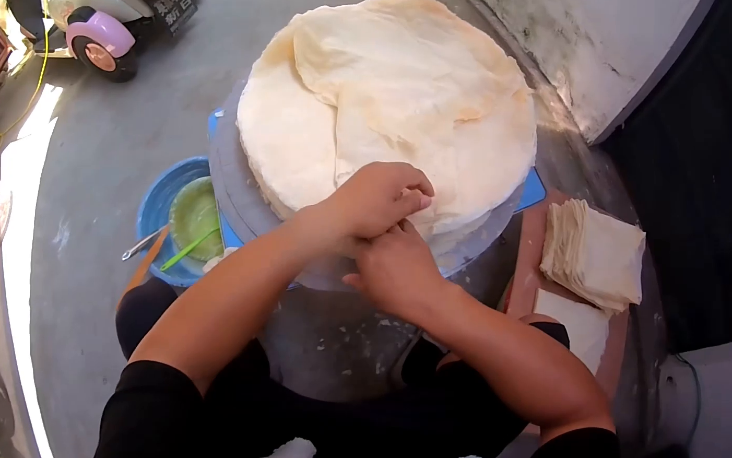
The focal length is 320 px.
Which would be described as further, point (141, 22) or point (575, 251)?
point (141, 22)

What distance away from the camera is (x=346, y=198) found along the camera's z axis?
1.148 ft

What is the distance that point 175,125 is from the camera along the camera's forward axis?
92.8cm

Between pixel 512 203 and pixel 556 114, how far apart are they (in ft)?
2.728

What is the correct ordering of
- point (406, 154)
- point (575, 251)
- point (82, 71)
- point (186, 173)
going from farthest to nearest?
point (82, 71), point (186, 173), point (575, 251), point (406, 154)

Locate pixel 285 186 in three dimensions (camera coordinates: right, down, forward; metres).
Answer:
(-0.112, -0.059, 0.439)

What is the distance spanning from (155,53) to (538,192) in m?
1.556

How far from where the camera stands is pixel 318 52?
0.497 meters

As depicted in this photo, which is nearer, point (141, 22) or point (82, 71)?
point (141, 22)

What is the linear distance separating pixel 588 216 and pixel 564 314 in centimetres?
22.4

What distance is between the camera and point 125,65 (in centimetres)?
91.1

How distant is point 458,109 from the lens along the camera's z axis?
0.500 m

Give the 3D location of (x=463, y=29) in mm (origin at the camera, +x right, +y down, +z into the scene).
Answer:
(209, -395, 538)

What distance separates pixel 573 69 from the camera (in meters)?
0.929

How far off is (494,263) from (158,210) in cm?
96.3

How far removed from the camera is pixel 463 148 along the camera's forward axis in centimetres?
48.7

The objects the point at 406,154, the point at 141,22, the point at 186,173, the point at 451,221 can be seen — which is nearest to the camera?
the point at 451,221

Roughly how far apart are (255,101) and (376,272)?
343 mm

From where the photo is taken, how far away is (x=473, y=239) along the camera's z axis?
525 mm

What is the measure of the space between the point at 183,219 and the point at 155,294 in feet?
1.484

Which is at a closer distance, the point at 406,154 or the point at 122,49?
the point at 406,154

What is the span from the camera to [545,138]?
1052 mm

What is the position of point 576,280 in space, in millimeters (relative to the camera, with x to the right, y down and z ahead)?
(449, 121, 574)
